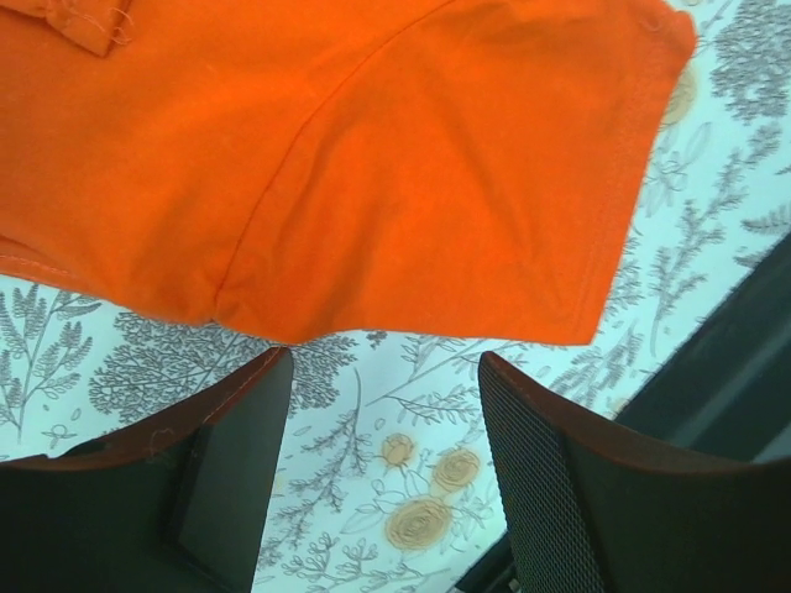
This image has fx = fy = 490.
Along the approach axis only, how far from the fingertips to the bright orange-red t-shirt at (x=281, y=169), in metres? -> 0.081 metres
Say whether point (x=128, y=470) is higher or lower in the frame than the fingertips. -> Lower
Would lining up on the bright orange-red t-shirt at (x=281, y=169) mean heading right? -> No
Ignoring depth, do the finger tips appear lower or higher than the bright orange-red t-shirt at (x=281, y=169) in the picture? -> Lower
